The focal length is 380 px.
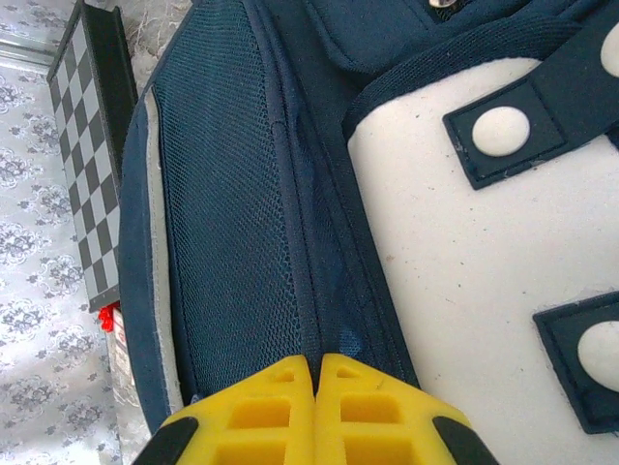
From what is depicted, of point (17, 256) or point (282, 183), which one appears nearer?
point (282, 183)

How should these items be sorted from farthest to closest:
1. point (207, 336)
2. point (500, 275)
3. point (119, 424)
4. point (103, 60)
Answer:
point (119, 424) > point (103, 60) > point (207, 336) > point (500, 275)

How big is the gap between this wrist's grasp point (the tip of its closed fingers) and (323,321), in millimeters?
14

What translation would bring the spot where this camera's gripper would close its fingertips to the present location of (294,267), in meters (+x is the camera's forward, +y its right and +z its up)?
(0.009, -0.006, 0.026)

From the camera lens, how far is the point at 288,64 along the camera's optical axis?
0.119 m

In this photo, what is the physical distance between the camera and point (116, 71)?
432 mm

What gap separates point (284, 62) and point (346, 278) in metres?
0.070

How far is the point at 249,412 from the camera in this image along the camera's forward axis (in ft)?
0.235

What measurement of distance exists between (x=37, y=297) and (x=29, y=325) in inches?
1.59

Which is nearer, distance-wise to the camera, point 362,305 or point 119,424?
point 362,305

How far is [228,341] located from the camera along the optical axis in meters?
0.129

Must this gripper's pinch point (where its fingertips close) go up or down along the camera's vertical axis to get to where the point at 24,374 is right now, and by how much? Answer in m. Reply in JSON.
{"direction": "down", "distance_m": 0.166}

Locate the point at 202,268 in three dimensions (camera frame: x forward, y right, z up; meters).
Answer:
(0.141, -0.041, -0.014)

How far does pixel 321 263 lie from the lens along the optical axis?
103 millimetres

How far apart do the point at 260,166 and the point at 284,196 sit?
15 mm

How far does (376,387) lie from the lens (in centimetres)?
7.3

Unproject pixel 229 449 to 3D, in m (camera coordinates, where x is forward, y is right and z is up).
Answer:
(0.059, -0.013, -0.034)

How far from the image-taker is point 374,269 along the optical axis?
12.0 cm

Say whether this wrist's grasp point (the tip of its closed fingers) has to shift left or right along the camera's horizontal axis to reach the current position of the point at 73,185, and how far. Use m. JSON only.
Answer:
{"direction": "left", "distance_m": 0.326}

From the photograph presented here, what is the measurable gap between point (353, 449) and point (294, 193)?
0.219 feet

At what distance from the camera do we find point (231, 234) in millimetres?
127

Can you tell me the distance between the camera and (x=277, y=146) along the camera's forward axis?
0.110 metres

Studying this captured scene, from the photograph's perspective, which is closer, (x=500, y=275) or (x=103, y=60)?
(x=500, y=275)

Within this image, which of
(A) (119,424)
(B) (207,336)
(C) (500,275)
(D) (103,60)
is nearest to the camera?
(C) (500,275)

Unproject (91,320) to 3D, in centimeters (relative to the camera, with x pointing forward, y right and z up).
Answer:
(59.8, -35.2, -14.1)

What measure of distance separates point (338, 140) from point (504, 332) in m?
0.076
